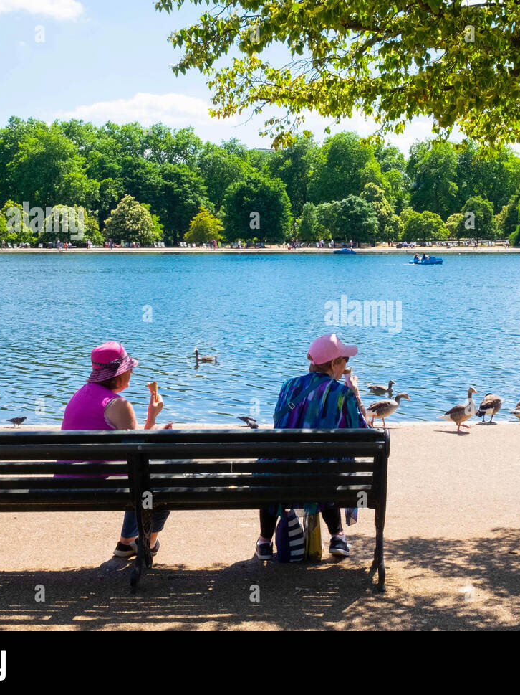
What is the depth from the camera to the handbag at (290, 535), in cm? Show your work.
Edge pixels: (288, 508), (291, 562)
Actual size across the line of sight ≈ 38.3 cm
Apparent size = √((291 - 288)² + (562 - 508)²) = 54 px
Focal length ≈ 830 px
Distance from the camera = focal length × actual size / apparent size = 830 × 38.3 / 54 = 588.7 cm
